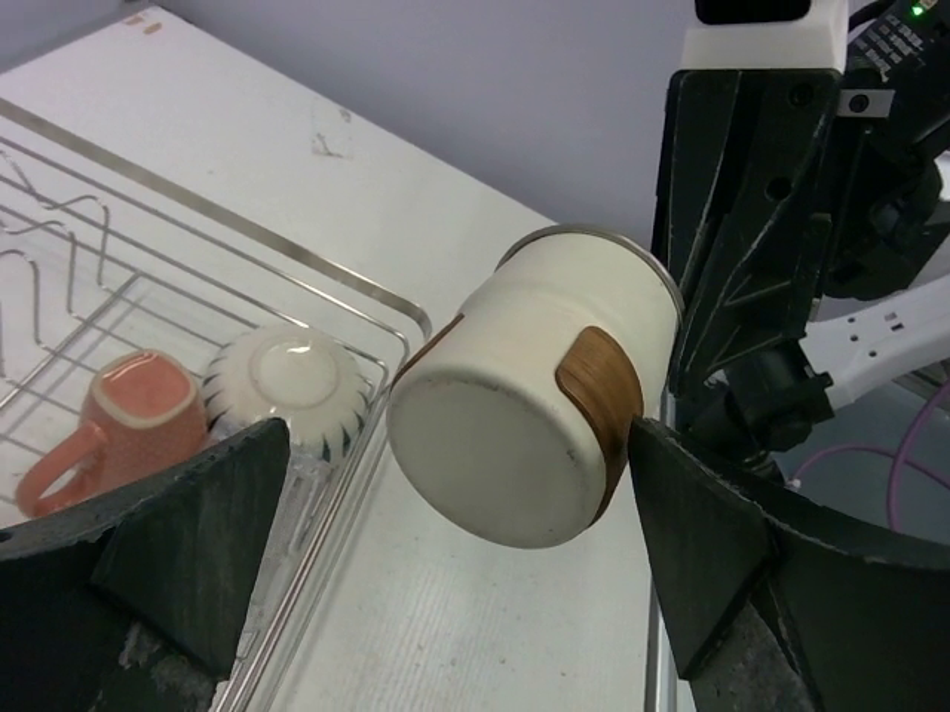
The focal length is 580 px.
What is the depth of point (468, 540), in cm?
43.7
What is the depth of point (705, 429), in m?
0.558
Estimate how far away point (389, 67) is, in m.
0.700
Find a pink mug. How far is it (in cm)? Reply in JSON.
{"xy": [143, 423], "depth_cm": 27.7}
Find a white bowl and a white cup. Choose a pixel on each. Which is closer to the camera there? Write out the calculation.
White bowl: pixel (288, 371), depth ≈ 36.6 cm
White cup: pixel (515, 407), depth ≈ 14.0 cm
Depths: 14.0 < 36.6
Closer to the camera: white cup
